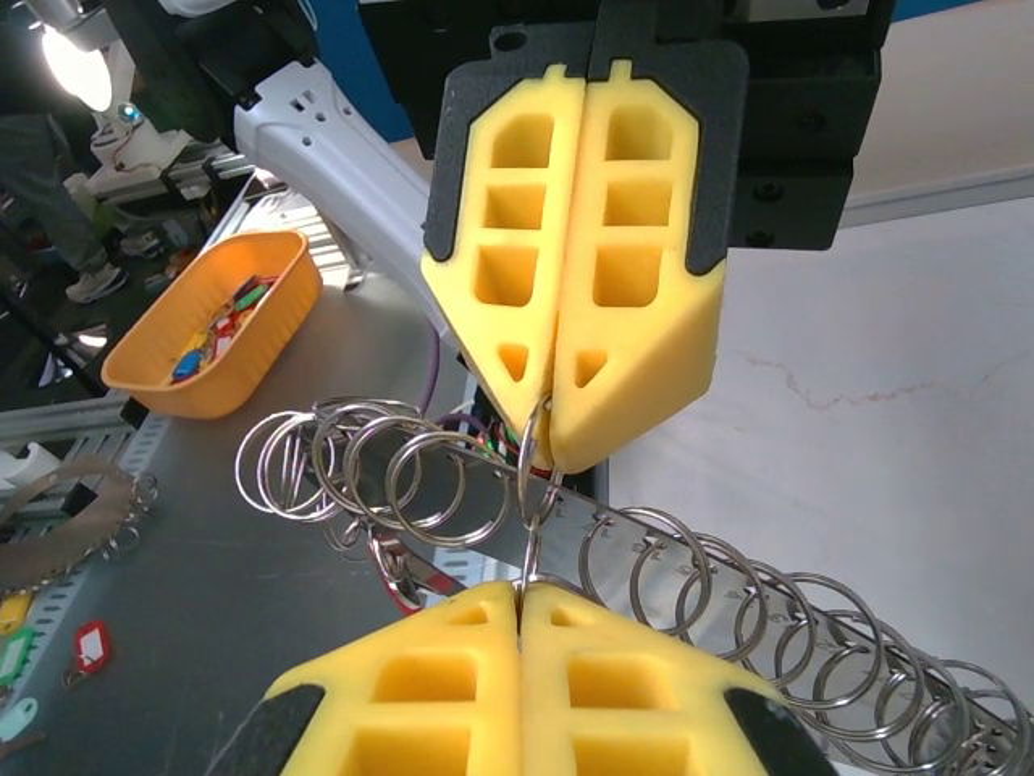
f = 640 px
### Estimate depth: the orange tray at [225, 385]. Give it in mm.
It's about 615 mm away.

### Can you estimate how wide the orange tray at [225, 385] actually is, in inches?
Somewhere near 9.6 in.

